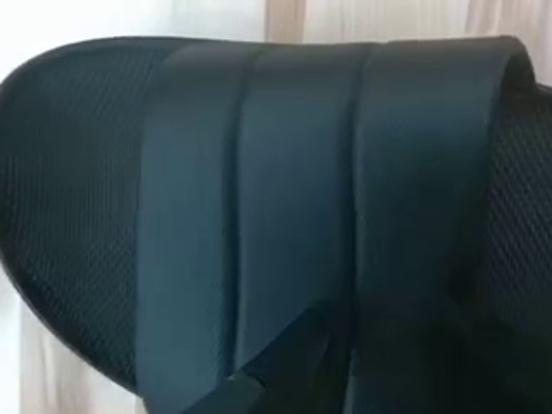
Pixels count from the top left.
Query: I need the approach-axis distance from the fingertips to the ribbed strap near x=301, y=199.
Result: 8 mm
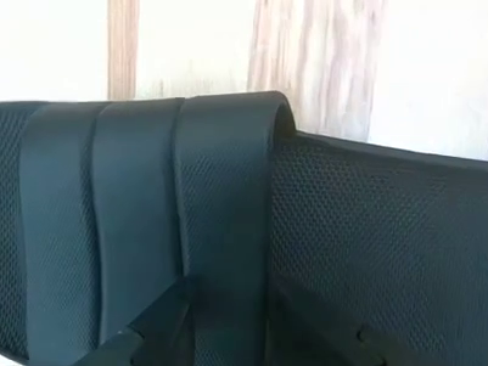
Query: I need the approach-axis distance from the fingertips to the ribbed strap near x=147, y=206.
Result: 10 mm
